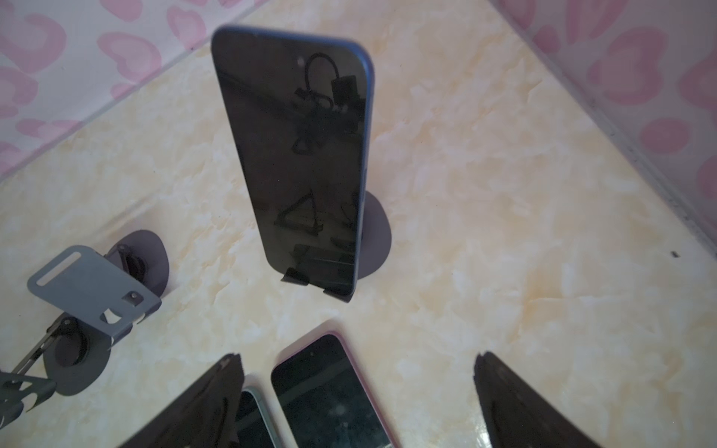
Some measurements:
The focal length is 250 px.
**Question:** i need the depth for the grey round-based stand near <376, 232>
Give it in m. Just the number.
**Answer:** 0.23

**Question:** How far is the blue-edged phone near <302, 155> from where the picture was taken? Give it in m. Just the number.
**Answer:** 0.12

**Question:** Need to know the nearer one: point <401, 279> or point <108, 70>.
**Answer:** point <401, 279>

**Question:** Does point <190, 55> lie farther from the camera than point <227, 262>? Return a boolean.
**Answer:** true

